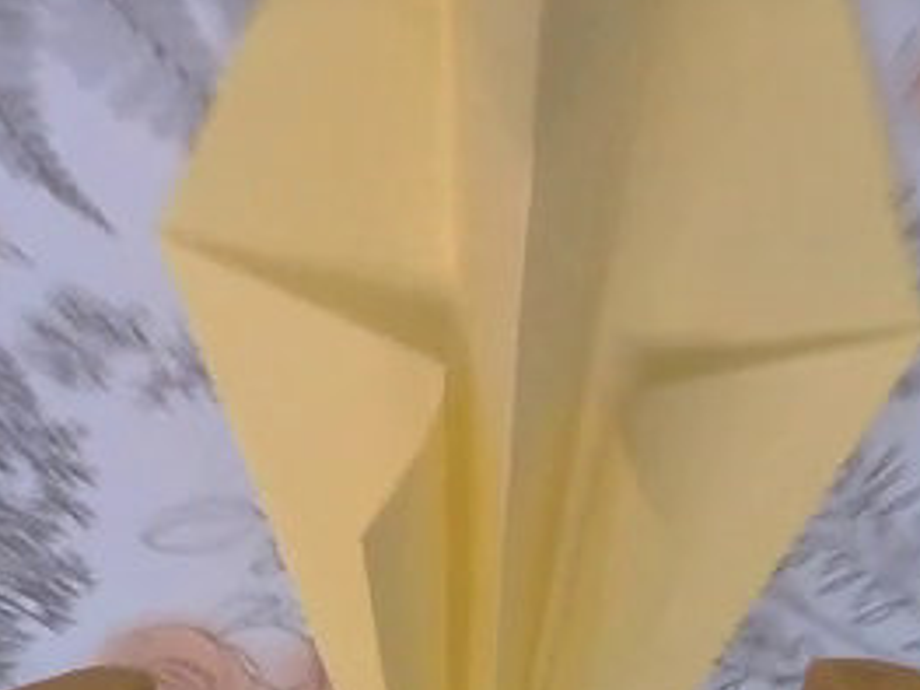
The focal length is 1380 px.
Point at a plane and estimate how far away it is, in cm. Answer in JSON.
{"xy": [536, 306], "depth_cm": 21.3}
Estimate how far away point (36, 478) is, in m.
0.244
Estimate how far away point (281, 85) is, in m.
0.229
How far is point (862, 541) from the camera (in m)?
0.229
